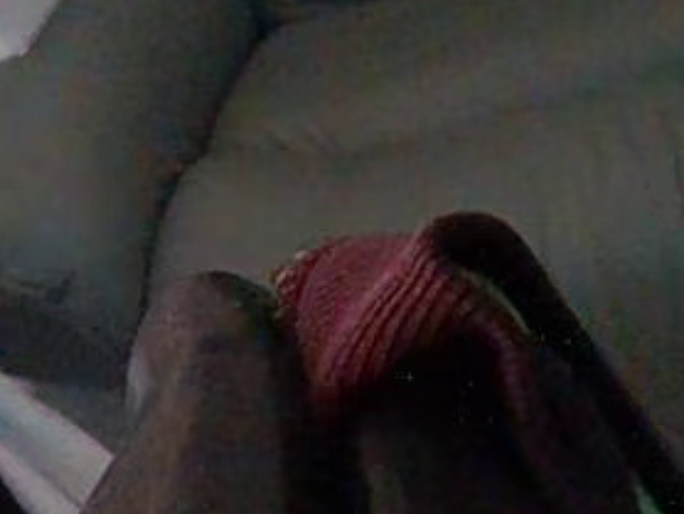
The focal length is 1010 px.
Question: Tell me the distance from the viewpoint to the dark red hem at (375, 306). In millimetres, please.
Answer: 69 millimetres.

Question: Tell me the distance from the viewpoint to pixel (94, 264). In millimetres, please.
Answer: 722 millimetres.

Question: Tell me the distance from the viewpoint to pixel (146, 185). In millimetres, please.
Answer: 789 millimetres.

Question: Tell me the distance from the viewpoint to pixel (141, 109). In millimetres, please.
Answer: 834 millimetres.

